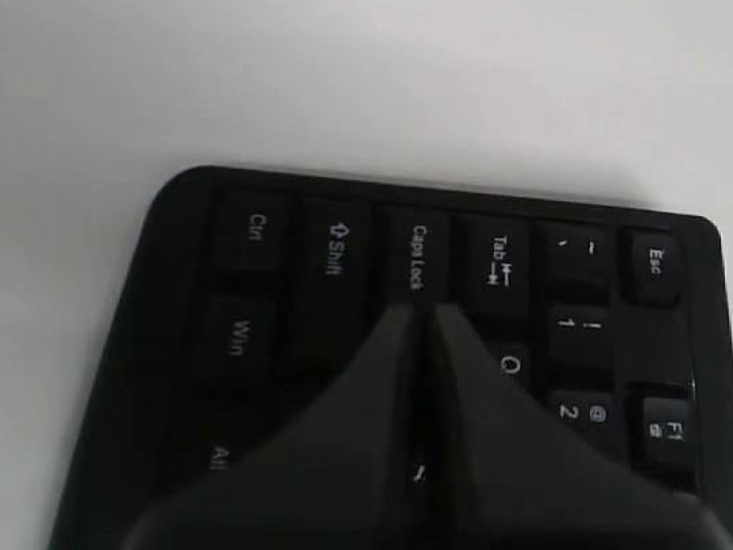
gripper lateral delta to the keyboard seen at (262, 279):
3.5 cm left
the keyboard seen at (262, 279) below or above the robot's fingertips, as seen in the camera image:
above
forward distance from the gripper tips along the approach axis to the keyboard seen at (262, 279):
3.3 cm
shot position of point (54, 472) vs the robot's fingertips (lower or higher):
lower
